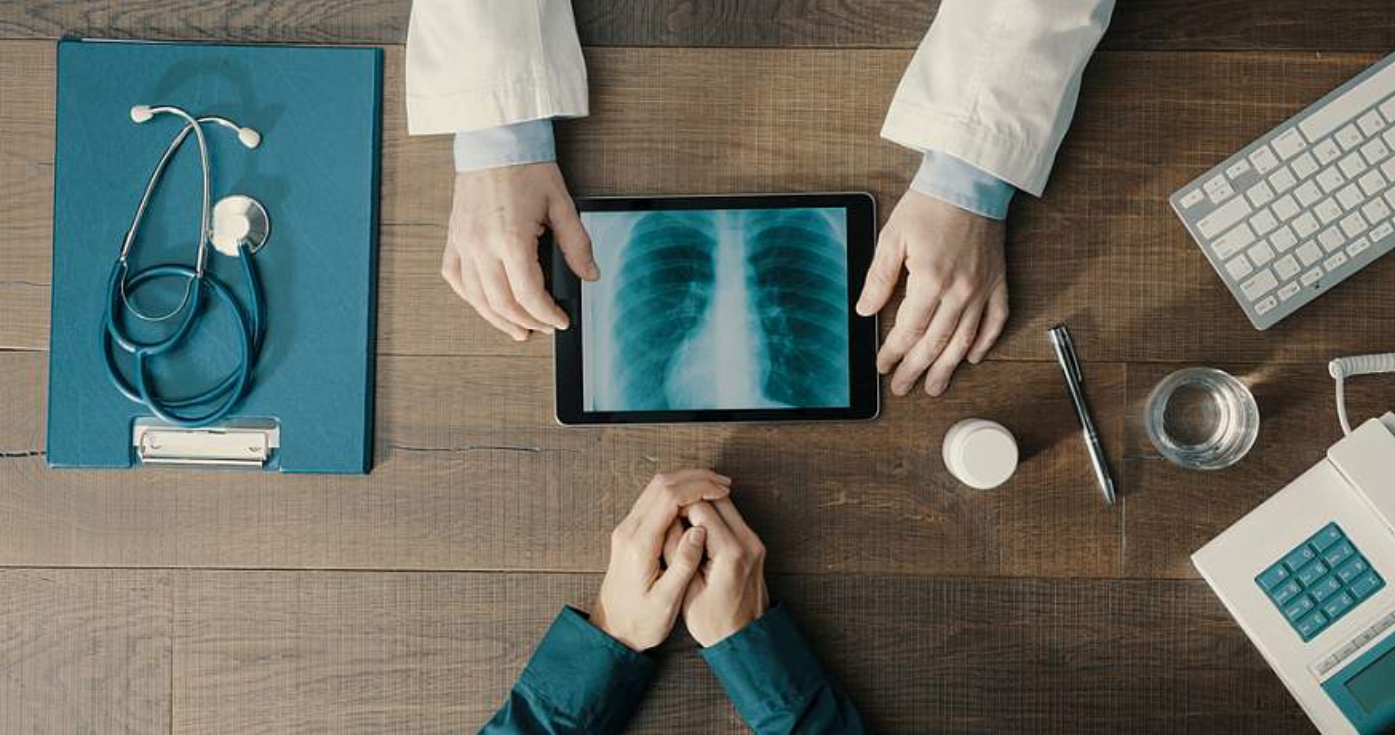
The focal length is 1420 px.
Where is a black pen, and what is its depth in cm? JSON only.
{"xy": [1082, 406], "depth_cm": 106.1}
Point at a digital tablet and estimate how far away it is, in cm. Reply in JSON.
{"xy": [719, 312], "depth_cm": 105.5}
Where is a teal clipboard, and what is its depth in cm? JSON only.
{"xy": [290, 264], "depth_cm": 105.7}
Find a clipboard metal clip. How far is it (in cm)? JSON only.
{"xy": [206, 443], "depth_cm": 105.8}
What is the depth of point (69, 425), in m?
1.059
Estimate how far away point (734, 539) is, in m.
1.042
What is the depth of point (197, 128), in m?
1.048
